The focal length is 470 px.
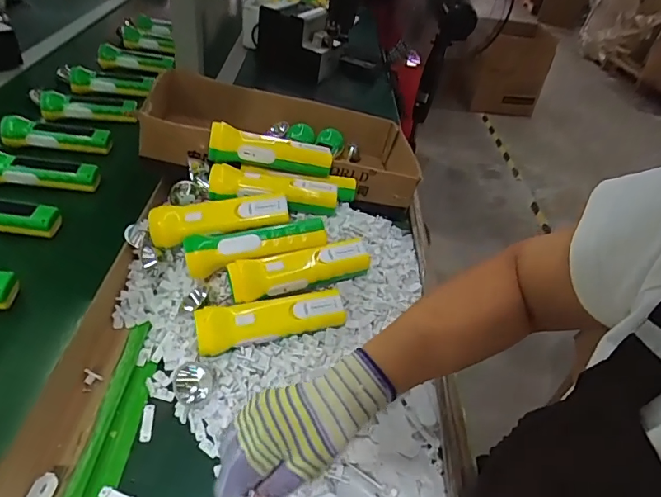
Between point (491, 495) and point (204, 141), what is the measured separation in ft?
1.810

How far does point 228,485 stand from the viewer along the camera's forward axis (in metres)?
0.354

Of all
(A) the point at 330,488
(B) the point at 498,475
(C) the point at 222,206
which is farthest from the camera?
(C) the point at 222,206

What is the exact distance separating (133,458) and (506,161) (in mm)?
2657

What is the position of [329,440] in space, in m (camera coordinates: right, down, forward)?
(-0.001, 0.152, 0.370)

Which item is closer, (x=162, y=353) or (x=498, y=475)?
(x=498, y=475)

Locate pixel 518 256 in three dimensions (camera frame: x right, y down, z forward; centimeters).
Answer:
(16.9, 0.7, 42.1)

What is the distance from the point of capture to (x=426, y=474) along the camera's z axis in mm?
440

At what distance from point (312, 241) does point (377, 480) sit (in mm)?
264

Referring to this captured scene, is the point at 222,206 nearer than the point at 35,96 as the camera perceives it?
Yes

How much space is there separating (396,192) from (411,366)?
1.193 feet

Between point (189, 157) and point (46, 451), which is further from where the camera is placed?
point (189, 157)

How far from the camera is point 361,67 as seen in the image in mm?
1278

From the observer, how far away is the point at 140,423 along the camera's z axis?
45.9cm

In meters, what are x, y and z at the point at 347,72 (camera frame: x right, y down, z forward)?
(0.047, -0.491, 1.301)

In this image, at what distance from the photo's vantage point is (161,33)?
127.8 cm

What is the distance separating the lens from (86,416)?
1.485 ft

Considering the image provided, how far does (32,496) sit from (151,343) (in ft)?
0.568

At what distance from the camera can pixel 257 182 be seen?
1.961ft

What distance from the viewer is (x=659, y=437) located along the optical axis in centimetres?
21.9

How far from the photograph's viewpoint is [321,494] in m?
0.401

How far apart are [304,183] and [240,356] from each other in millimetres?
232

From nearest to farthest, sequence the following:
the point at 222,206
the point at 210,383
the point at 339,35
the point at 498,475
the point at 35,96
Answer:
1. the point at 498,475
2. the point at 210,383
3. the point at 222,206
4. the point at 35,96
5. the point at 339,35
